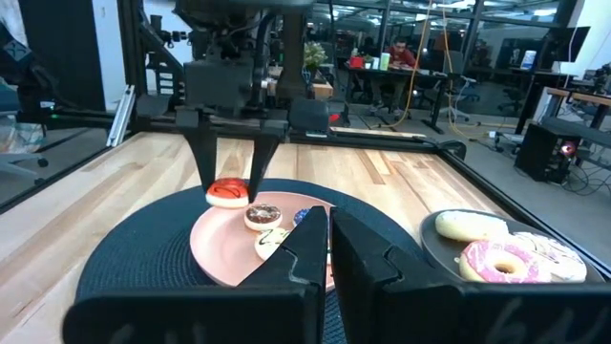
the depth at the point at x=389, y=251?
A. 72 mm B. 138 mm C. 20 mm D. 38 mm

A. 72 mm

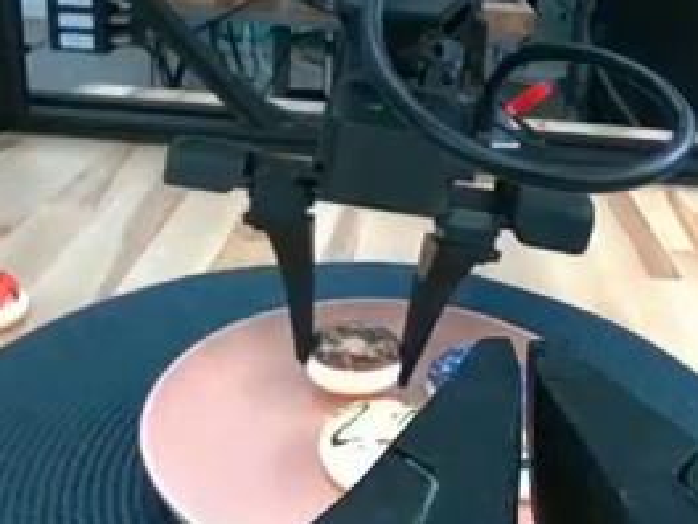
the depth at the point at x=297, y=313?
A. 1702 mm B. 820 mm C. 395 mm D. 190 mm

C. 395 mm

